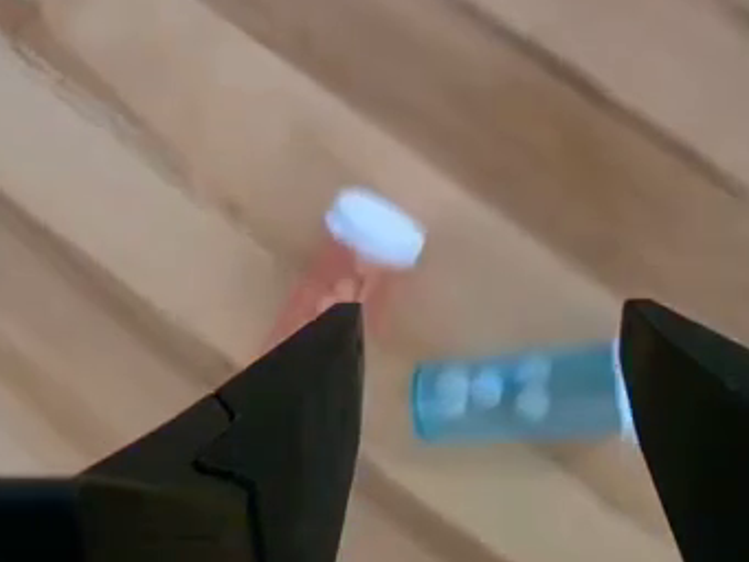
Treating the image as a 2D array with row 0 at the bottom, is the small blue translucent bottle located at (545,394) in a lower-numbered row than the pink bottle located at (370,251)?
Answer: yes
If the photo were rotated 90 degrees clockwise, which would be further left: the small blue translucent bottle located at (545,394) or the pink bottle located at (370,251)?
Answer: the small blue translucent bottle
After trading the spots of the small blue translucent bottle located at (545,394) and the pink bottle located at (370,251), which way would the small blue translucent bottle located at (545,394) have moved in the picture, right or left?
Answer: left
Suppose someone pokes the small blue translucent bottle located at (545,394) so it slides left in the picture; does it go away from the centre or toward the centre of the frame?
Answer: toward the centre
